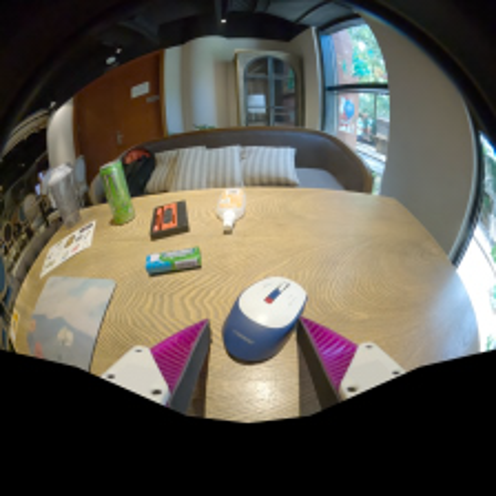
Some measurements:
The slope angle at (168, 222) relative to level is 2 deg.
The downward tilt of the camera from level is 39 deg.
